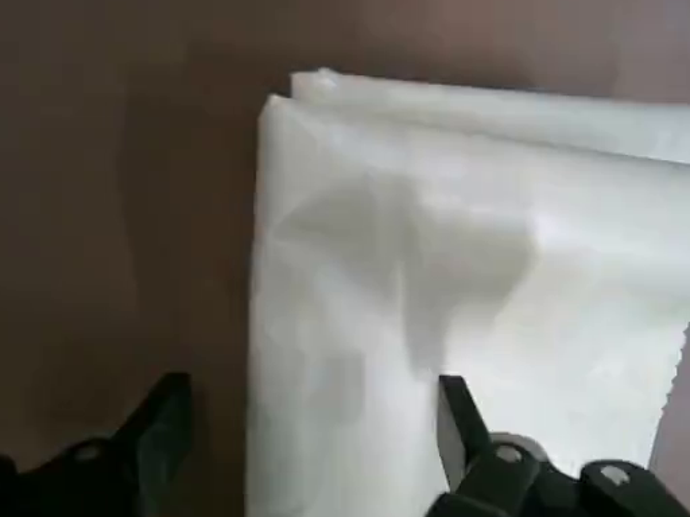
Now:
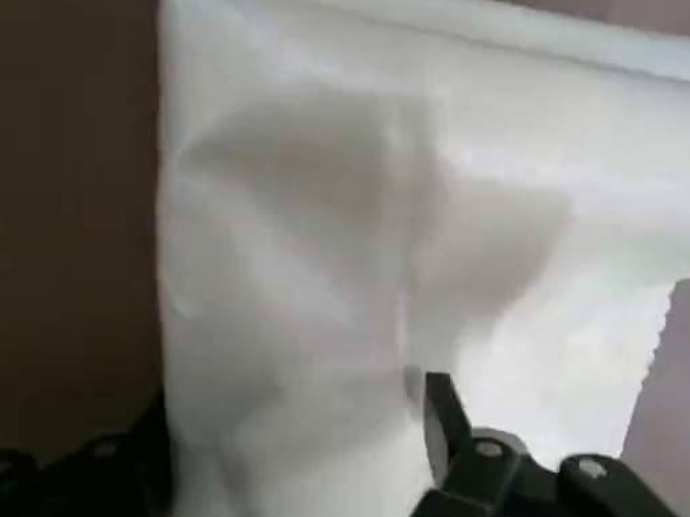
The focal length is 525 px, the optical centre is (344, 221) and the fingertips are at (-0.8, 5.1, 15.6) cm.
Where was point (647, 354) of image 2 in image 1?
[666, 383]
